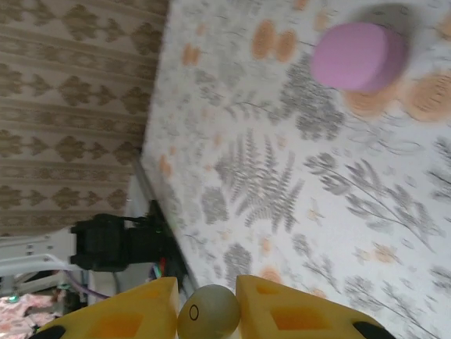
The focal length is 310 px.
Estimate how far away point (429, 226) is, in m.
0.169
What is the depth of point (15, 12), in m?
0.571
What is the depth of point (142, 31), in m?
0.666
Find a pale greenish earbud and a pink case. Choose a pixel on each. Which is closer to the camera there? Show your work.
Pale greenish earbud: at (207, 319), depth ≈ 8.0 cm
Pink case: at (357, 55), depth ≈ 18.6 cm
Depths: 8.0 < 18.6
Closer: pale greenish earbud
